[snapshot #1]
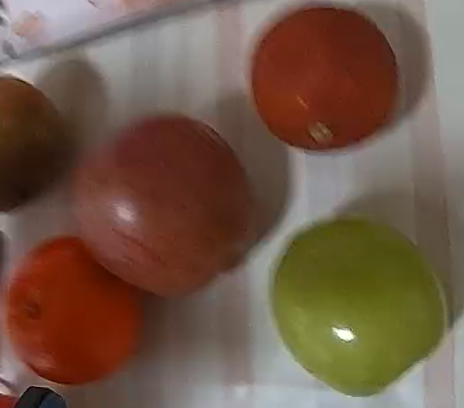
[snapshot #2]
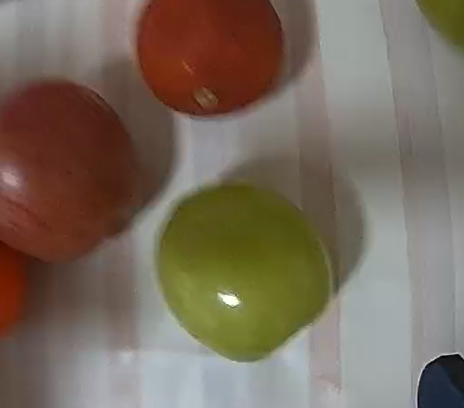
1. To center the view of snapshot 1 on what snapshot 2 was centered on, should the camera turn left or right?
right
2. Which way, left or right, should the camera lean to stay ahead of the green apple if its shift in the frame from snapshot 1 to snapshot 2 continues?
left
